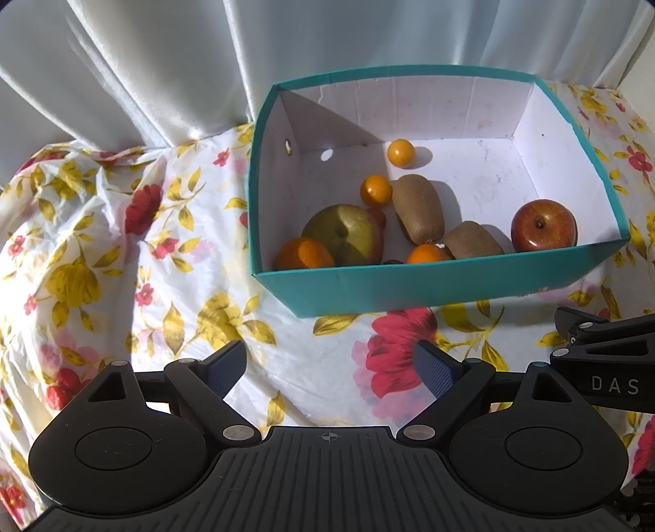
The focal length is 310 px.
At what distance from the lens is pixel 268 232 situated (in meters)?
0.220

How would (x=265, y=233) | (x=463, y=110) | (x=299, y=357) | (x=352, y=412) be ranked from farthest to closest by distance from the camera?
(x=463, y=110), (x=299, y=357), (x=352, y=412), (x=265, y=233)

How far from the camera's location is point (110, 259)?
0.316m

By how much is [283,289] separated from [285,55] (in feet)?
0.948

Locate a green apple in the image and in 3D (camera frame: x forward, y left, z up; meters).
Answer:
[346, 233], at (0.239, -0.015, 0.029)

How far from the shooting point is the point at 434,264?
0.163m

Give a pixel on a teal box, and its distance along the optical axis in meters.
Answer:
(409, 286), 0.199 meters

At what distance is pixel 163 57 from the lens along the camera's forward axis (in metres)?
0.251

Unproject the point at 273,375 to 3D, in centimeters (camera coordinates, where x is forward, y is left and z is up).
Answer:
(25.9, 4.8, -9.4)

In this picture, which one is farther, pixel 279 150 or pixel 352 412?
pixel 279 150

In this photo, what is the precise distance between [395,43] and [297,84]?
7.00 inches

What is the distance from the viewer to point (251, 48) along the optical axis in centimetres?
27.3

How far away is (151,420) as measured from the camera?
60 mm

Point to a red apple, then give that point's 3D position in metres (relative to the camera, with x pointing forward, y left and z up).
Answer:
(543, 225), at (0.221, -0.192, 0.039)

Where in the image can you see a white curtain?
(163, 61)

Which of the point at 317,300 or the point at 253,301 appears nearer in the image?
the point at 317,300

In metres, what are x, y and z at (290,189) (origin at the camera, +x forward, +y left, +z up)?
(0.299, 0.037, 0.081)

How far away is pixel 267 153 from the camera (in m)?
0.247

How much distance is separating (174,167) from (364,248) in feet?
1.049

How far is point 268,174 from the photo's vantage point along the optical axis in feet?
0.800

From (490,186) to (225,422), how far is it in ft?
1.098
